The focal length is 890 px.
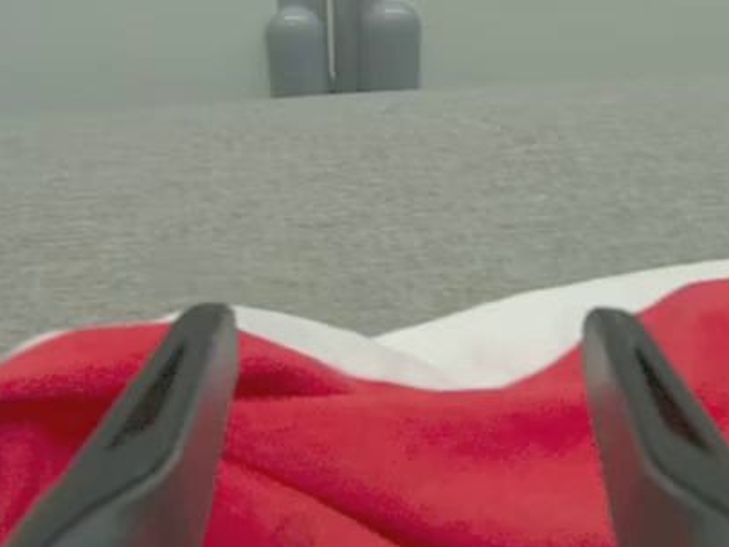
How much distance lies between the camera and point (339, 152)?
271 millimetres

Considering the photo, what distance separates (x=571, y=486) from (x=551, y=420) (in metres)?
0.012

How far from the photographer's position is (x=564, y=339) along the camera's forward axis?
19.0 cm

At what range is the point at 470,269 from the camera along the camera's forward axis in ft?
0.736

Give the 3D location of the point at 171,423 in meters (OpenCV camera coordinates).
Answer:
(-0.019, 0.015, 0.085)

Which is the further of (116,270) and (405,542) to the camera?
(116,270)

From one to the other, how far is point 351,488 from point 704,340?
89 millimetres

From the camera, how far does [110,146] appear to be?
0.282 m

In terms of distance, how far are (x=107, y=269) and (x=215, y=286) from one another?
0.030 metres

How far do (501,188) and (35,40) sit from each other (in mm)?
438

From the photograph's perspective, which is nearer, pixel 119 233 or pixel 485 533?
pixel 485 533

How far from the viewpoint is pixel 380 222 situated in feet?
0.792

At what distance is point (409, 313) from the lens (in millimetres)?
212

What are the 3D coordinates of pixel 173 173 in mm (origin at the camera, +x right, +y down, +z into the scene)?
(-57, -30, 265)

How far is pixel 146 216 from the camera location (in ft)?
0.803

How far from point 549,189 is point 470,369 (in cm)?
8.6

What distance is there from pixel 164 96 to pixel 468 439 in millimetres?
530

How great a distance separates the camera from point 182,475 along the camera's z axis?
0.276 feet

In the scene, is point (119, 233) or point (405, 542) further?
point (119, 233)

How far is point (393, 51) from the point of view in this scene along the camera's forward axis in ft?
2.033

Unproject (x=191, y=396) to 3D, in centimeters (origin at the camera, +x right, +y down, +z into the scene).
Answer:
(-1.7, 1.3, 8.9)
